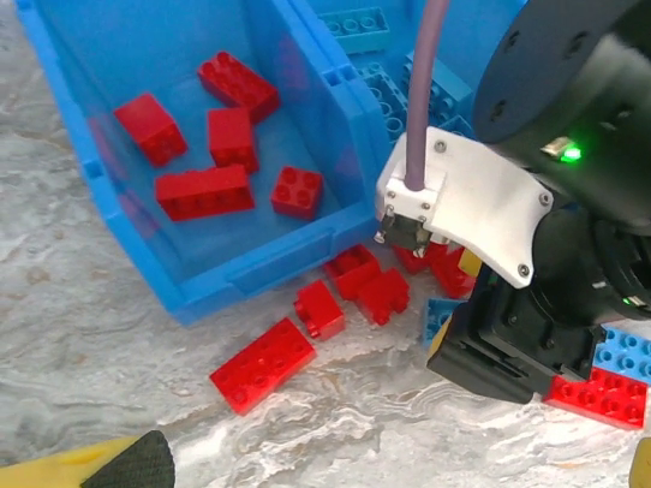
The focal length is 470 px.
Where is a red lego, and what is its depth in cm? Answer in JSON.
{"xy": [252, 375], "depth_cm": 30.4}
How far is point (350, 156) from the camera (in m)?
0.296
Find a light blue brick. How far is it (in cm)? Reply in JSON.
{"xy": [628, 355], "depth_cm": 32.7}
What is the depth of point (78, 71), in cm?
32.5
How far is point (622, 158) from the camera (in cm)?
11.9
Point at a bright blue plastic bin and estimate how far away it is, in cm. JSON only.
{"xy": [111, 51], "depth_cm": 35.8}
